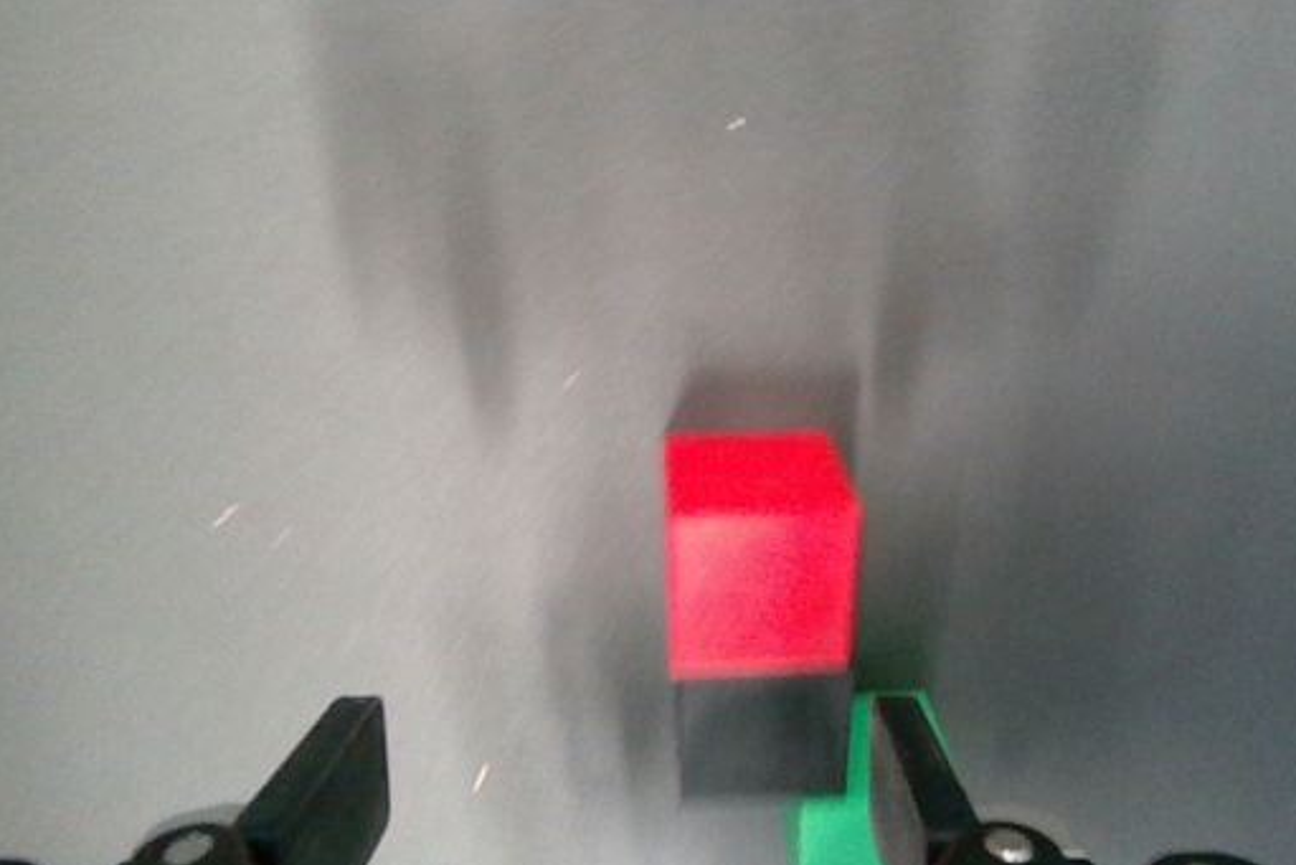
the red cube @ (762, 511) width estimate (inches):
1.3
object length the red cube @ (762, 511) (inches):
1.9
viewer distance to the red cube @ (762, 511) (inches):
6.9
